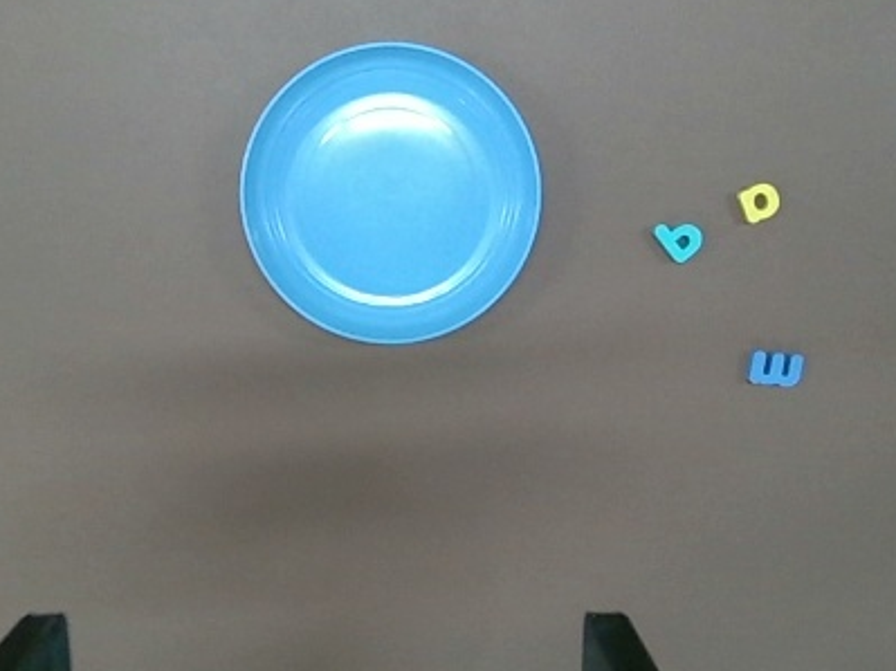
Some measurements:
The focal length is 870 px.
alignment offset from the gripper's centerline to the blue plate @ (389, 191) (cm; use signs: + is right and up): (1.3, 10.0)
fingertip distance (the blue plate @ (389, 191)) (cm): 44.7
